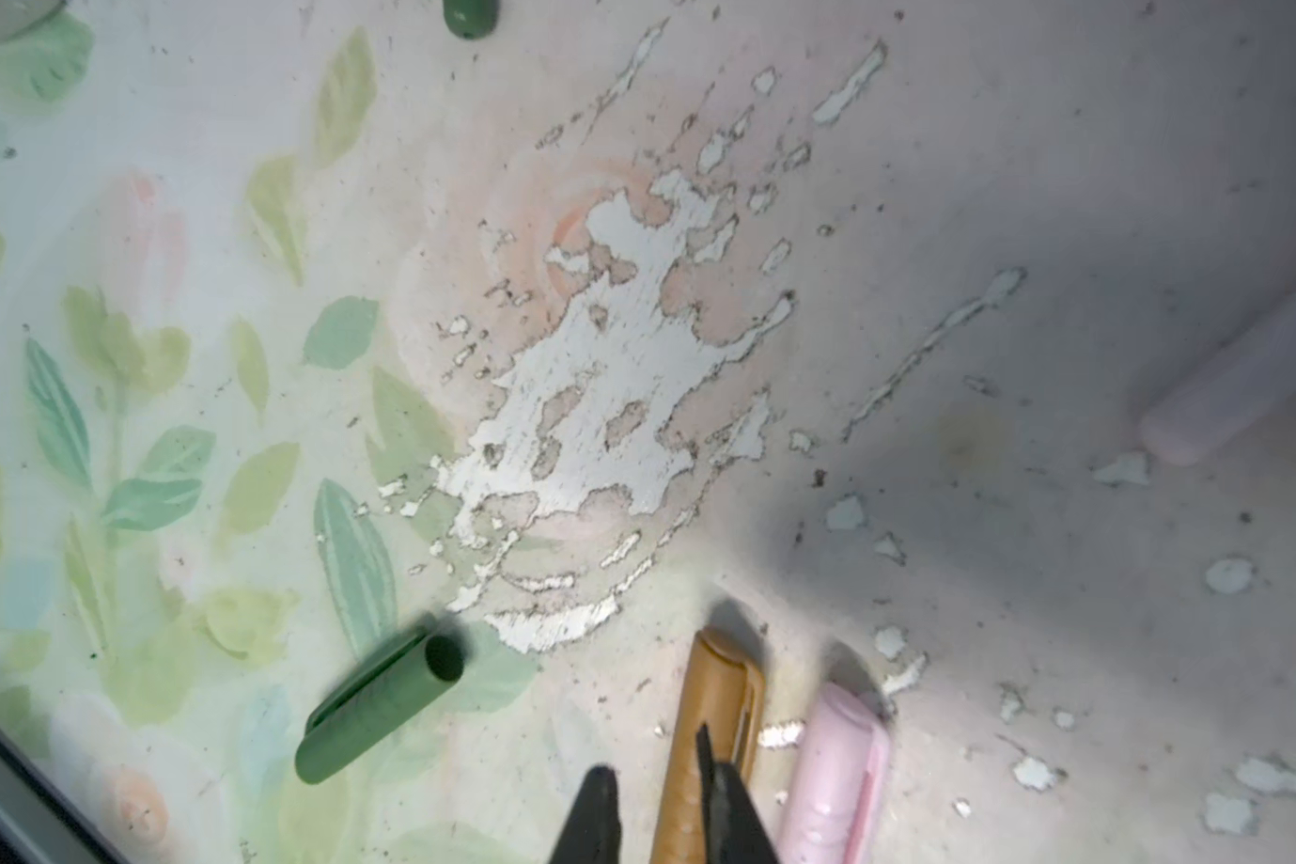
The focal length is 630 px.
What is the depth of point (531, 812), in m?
0.162
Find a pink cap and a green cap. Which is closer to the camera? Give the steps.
Pink cap: pixel (833, 792), depth: about 12.5 cm
Green cap: pixel (382, 712), depth: about 16.0 cm
Compare the depths: 12.5 < 16.0
Closer: pink cap
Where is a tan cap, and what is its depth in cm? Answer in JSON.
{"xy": [729, 674], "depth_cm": 13.0}
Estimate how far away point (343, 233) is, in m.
0.162
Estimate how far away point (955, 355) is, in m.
0.120
